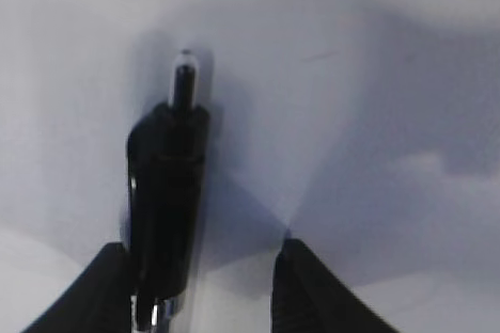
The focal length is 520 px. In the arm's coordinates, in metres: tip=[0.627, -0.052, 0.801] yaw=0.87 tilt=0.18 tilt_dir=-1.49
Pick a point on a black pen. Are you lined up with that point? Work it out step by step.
Black pen: at (167, 189)
Where the gripper would land: (197, 257)
Error right in the picture ≈ -0.007 m
Error up in the picture ≈ 0.023 m
Picture right, in the arm's axes = (cos(yaw), sin(yaw)) = (cos(0.87), sin(0.87)) = (0.645, 0.764)
Picture up, in the arm's axes = (-sin(yaw), cos(yaw)) = (-0.764, 0.645)
Move = error right × picture right + error up × picture up = -0.007 × (0.645, 0.764) + 0.023 × (-0.764, 0.645) = (-0.022, 0.009) m
New position = tip + move = (0.627, -0.052) + (-0.022, 0.009) = (0.605, -0.043) m
Distance to move = √((-0.022)² + 0.009²) = 0.024 m
Lined up (within 0.02 m)? 0.024 ≥ 0.02, so no
